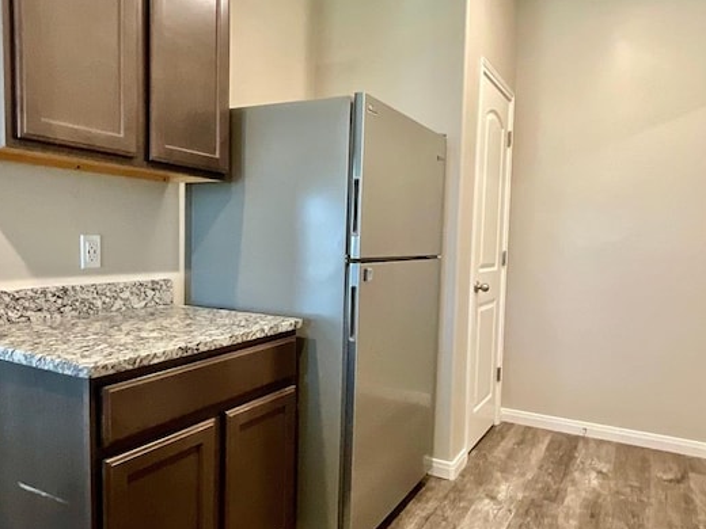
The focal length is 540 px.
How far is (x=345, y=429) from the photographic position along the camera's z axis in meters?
1.90

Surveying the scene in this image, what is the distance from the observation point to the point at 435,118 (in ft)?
8.58

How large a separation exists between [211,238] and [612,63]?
2582 mm

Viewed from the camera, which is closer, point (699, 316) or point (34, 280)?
point (34, 280)

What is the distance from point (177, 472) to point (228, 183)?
1.05 meters

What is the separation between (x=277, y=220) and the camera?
6.41ft

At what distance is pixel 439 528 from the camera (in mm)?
2220

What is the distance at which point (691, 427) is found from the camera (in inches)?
120

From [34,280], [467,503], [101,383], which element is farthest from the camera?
[467,503]

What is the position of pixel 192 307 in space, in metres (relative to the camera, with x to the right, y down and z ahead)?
(-0.63, 0.17, 2.10)

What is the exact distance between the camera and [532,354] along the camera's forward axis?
344 cm

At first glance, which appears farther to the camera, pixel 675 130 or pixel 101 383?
pixel 675 130

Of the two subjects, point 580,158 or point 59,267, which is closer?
point 59,267

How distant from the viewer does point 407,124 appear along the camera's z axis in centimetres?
215

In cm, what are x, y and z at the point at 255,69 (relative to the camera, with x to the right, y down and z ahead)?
(-44, -89, 249)

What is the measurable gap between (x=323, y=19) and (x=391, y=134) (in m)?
1.24

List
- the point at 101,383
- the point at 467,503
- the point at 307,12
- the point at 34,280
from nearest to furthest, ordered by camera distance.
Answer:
1. the point at 101,383
2. the point at 34,280
3. the point at 467,503
4. the point at 307,12

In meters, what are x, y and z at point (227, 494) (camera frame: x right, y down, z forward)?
(-0.37, 0.68, 1.58)

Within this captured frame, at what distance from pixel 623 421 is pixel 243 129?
278 cm

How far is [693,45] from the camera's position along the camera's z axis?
299 cm

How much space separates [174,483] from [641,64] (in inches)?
127

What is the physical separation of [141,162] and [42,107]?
319 millimetres

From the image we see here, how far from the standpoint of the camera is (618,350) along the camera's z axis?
3207 millimetres
